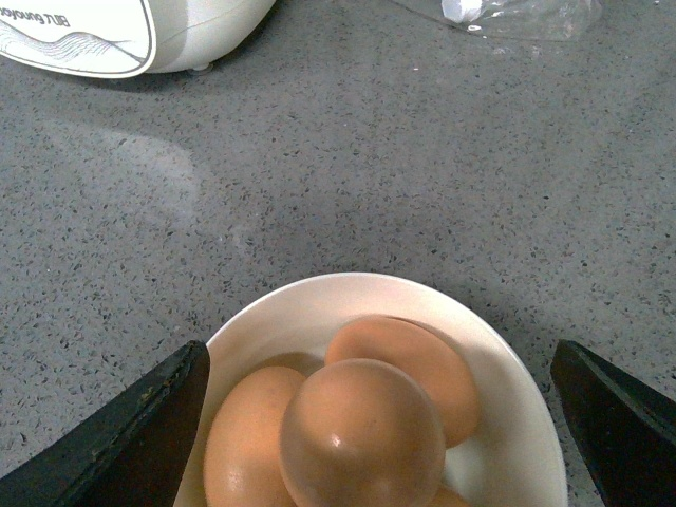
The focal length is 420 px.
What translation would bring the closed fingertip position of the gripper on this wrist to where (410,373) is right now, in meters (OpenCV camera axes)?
(0.014, 0.013, 0.031)

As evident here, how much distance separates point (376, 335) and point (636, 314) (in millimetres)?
129

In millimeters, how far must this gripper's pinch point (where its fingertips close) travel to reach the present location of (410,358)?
38

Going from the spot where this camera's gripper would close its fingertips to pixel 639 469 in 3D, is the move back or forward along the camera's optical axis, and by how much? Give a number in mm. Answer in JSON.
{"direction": "back", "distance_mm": 26}

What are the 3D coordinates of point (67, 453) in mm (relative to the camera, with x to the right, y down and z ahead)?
(-43, 31, 66)

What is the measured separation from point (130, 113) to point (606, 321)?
0.29 m

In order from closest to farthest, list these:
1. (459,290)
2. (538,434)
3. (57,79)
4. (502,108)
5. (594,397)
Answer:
(594,397) < (538,434) < (459,290) < (502,108) < (57,79)

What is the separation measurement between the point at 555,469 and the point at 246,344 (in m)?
0.10

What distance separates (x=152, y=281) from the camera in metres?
0.20

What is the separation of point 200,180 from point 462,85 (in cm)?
17.7

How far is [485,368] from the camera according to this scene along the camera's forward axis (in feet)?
0.44

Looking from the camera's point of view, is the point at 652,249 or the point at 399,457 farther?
the point at 652,249

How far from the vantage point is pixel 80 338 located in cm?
18.9

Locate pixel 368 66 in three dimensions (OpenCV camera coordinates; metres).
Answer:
(0.020, -0.132, 0.288)

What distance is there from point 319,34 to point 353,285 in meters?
0.24

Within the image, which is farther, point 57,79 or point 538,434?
point 57,79

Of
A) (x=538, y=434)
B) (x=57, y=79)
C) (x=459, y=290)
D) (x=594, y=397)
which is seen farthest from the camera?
(x=57, y=79)

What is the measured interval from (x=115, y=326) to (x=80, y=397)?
0.03 m

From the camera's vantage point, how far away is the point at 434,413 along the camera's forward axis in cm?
9.9

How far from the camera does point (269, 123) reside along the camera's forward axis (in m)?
0.26

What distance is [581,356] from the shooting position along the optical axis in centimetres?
9.0

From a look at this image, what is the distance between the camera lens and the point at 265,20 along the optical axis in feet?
1.06

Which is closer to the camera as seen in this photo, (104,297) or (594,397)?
(594,397)

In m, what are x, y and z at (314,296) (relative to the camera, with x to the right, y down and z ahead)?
(-0.009, 0.013, 0.147)

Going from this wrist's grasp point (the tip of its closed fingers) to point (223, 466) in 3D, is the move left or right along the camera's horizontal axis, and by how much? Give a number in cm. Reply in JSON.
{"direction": "left", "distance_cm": 4.1}

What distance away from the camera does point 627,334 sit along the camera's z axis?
181 millimetres

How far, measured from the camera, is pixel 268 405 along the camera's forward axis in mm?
130
